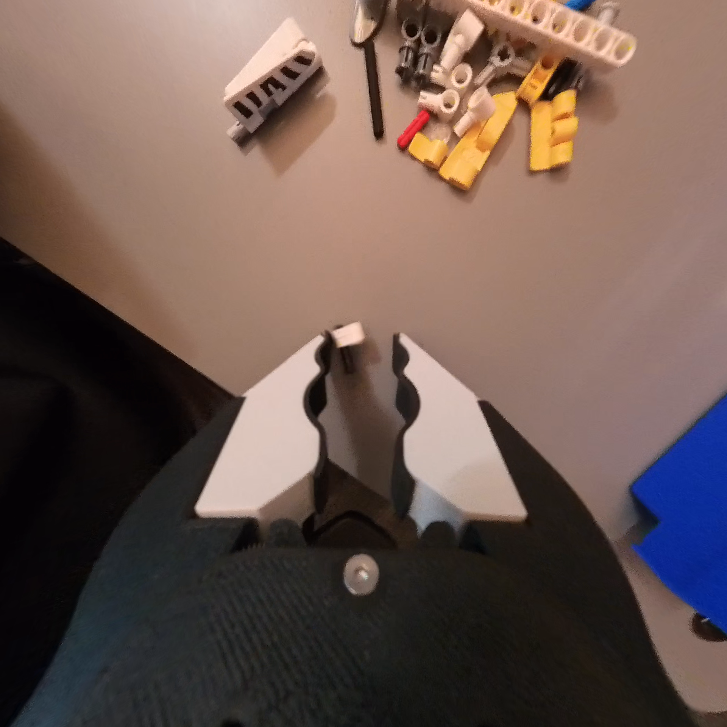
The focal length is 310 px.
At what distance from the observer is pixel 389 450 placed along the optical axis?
17.3 centimetres

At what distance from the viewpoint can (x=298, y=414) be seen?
0.087m

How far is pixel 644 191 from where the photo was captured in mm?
130

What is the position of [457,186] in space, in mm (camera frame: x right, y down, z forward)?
(41, -77, 133)

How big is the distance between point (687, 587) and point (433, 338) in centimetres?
14.4

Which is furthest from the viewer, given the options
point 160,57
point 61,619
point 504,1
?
point 61,619

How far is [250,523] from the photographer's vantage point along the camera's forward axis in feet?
0.203

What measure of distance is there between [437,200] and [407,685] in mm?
153

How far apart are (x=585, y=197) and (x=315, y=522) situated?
11.43 inches

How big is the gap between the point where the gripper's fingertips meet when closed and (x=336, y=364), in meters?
0.022

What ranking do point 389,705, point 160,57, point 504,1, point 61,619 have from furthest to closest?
1. point 61,619
2. point 160,57
3. point 504,1
4. point 389,705

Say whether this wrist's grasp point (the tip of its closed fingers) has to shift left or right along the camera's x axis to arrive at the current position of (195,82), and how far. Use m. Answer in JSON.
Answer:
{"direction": "left", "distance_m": 0.072}

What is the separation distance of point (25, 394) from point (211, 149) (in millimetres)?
183

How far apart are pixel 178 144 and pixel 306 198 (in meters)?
0.061

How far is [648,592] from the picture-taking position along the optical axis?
0.619 feet

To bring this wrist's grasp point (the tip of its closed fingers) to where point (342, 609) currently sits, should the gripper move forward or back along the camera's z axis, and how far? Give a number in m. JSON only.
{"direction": "back", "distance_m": 0.107}

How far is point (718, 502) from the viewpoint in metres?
0.130

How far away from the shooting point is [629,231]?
0.443 feet

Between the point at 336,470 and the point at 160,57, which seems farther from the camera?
the point at 336,470

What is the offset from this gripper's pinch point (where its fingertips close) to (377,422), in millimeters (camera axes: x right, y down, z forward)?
(8, 47, 17)

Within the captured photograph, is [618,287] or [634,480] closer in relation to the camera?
[618,287]

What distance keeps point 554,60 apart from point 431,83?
4.5cm

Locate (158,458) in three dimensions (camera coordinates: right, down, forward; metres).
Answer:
(-0.160, 0.074, 0.237)

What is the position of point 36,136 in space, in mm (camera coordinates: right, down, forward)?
(-150, -104, 140)

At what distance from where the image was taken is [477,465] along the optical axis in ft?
0.239

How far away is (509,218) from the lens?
13.7 centimetres
